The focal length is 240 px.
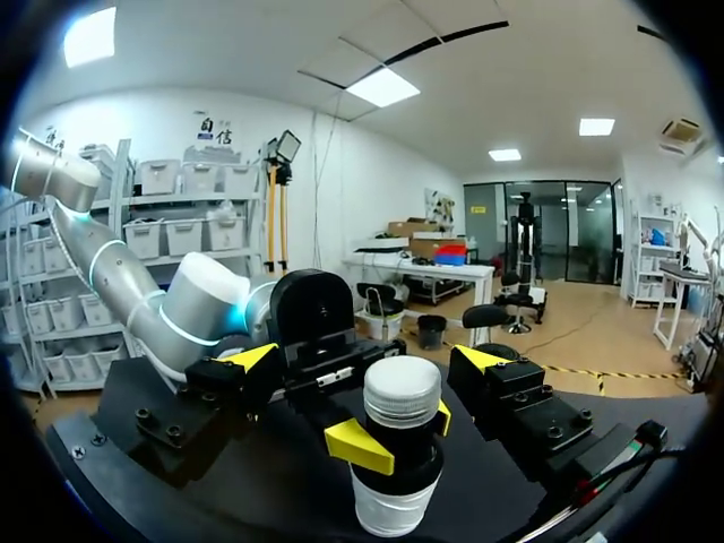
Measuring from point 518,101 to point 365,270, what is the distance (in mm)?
2616

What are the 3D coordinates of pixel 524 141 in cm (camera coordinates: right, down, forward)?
(237.8, -198.2, 266.9)

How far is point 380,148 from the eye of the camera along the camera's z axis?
2979mm

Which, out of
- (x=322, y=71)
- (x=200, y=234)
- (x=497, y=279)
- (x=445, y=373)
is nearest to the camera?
(x=445, y=373)

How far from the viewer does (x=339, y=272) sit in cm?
270.9

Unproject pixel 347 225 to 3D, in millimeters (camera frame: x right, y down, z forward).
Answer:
(-242, -534, 2729)

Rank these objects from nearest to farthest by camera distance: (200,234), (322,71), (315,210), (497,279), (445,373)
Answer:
(445,373)
(200,234)
(322,71)
(315,210)
(497,279)

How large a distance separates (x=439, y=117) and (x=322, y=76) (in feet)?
5.062

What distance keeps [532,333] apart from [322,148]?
2.990 metres

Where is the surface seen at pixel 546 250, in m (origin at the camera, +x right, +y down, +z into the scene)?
(3.564, -0.422, 3.787)

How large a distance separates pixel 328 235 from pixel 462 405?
2.387 m

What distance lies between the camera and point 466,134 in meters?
2.807

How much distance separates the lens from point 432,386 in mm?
103

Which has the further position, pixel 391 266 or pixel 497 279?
pixel 497 279

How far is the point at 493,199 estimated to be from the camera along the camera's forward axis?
14.479 feet

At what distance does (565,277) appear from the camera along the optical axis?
11.725 ft

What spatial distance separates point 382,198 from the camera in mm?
3087

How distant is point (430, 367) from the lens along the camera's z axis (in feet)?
0.380

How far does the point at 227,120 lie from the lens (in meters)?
1.602

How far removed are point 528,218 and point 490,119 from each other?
4.454ft

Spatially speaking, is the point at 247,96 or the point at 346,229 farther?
the point at 346,229

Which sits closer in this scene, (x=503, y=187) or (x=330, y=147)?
(x=330, y=147)

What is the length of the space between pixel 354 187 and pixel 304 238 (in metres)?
0.912
